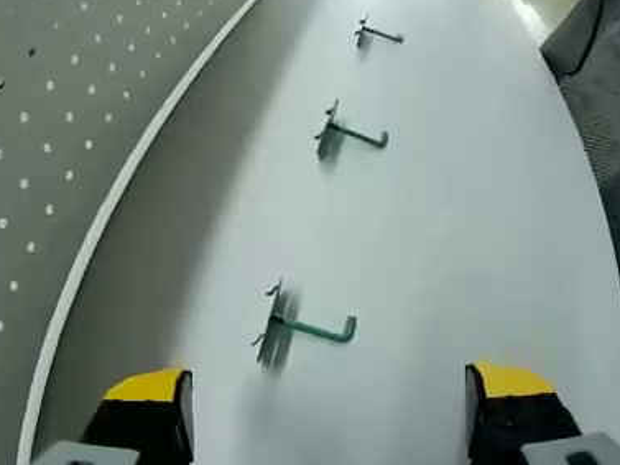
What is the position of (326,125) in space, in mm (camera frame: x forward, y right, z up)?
(215, 10, 68)

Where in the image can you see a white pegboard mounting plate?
(9, 87)

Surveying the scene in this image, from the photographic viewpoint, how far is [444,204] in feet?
0.655

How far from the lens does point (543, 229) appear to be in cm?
18.3

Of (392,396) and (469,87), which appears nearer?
(392,396)

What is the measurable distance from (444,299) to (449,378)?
42 mm

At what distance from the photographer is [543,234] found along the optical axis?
181mm

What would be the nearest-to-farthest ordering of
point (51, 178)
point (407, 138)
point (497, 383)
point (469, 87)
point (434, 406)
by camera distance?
point (497, 383) < point (434, 406) < point (51, 178) < point (407, 138) < point (469, 87)

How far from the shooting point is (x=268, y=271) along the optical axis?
0.190 m

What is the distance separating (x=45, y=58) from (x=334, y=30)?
278mm

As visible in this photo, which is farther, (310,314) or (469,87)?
(469,87)

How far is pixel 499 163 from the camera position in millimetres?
211

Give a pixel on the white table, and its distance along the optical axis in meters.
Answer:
[485, 219], 0.191 meters

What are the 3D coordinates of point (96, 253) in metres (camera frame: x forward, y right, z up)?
(0.207, -0.147, -0.017)

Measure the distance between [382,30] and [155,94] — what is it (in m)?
0.233

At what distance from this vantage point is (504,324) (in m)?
0.159

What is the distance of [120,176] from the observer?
23.0 cm

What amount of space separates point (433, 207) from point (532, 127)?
0.125 metres

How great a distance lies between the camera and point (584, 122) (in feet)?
0.715
